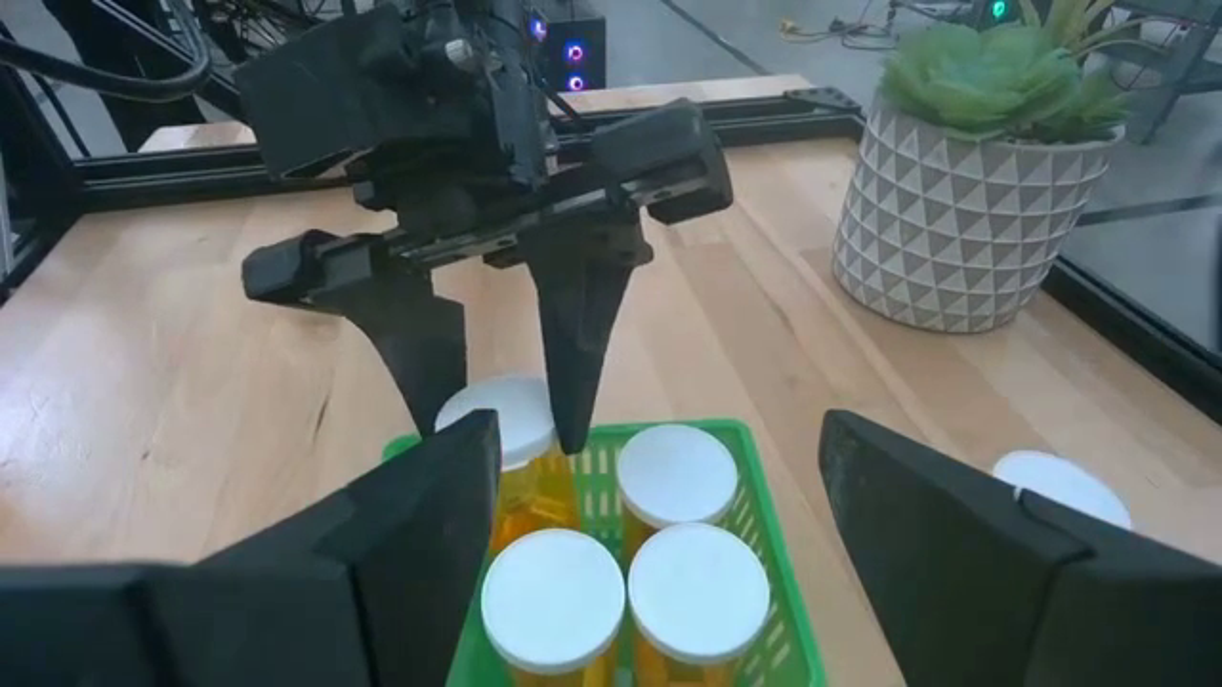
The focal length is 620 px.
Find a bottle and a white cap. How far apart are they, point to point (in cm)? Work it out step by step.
Bottle: pixel (676, 474), depth ≈ 23.0 cm
White cap: pixel (697, 579), depth ≈ 19.6 cm
Gap in the image plane ≈ 2.7 cm
Depth gap = 23.0 − 19.6 = 3.4 cm
Straight-line distance = √(gap in the image plane² + depth gap²) = √(2.7² + 3.4²) = 4.3 cm
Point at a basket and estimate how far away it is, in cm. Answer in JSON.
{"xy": [778, 645], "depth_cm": 19.8}
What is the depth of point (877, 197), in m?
0.373
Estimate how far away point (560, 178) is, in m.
0.209
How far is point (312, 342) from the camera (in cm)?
39.0
